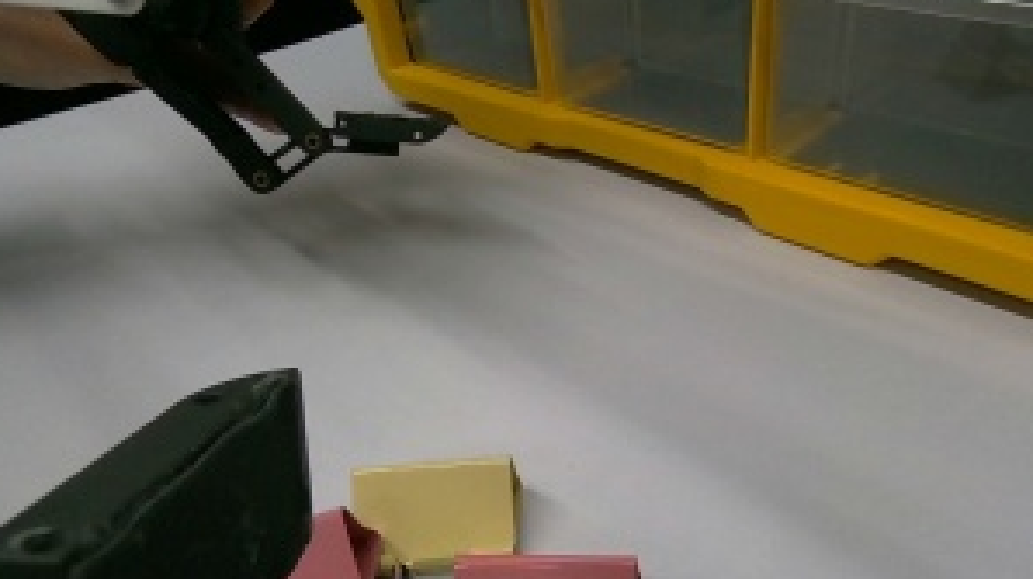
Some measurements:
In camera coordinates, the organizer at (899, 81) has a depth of 25cm.
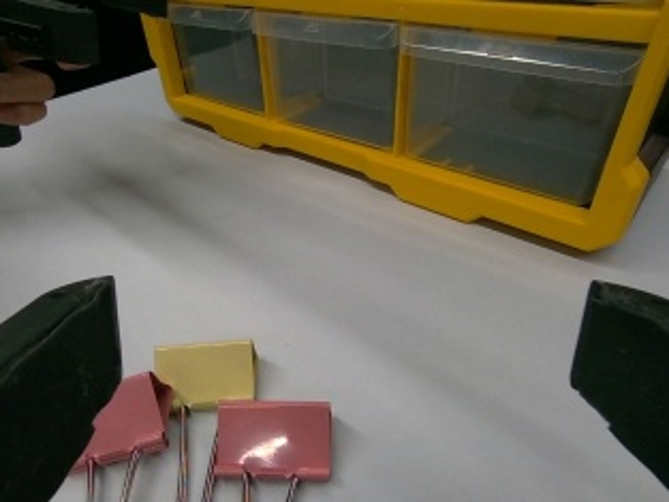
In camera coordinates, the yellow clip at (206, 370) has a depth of 19cm.
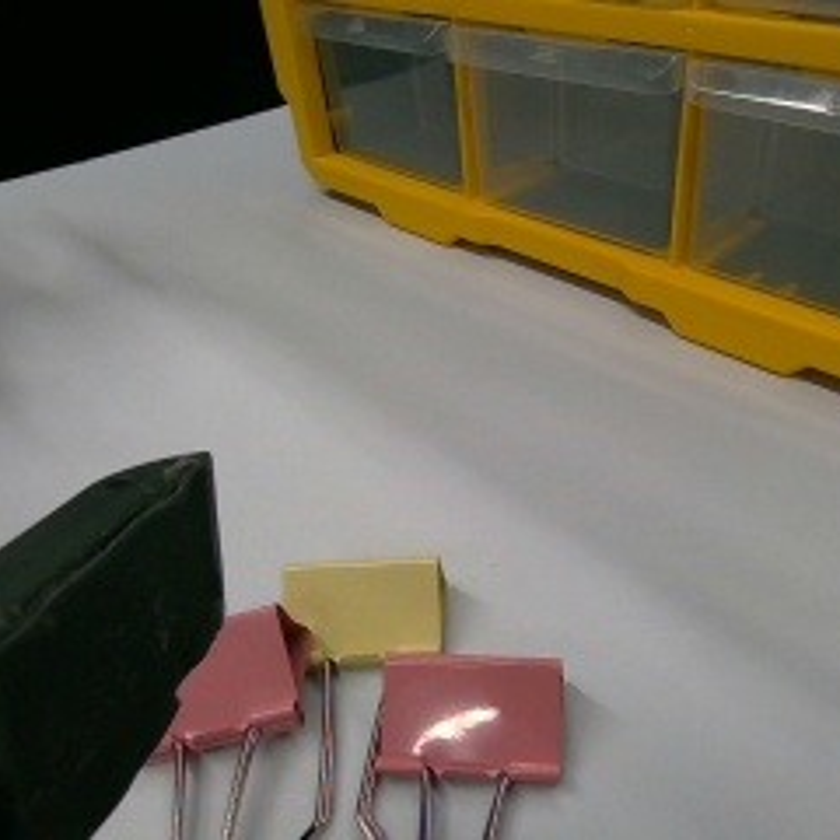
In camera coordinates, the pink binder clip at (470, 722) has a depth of 17cm.
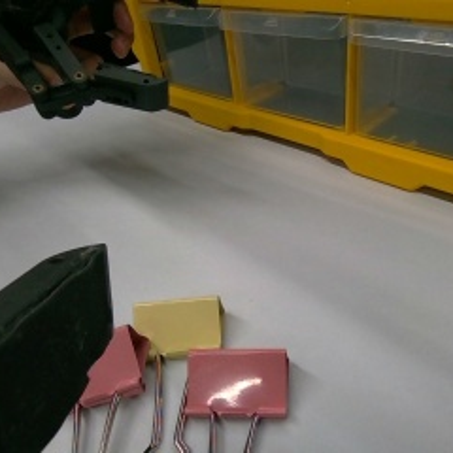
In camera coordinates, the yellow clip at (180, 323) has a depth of 19cm.
